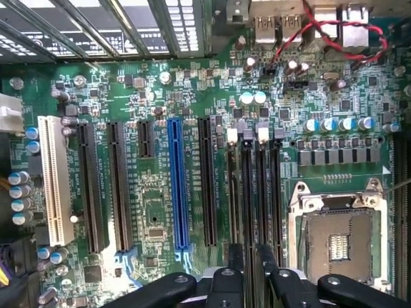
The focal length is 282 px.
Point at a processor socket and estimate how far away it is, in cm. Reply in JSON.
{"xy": [340, 239], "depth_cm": 21.1}
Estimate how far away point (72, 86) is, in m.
0.194
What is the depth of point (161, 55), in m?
0.191
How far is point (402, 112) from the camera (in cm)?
20.9
